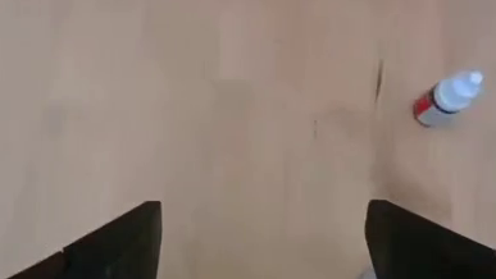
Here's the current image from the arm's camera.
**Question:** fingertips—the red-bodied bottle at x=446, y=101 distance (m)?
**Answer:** About 0.158 m

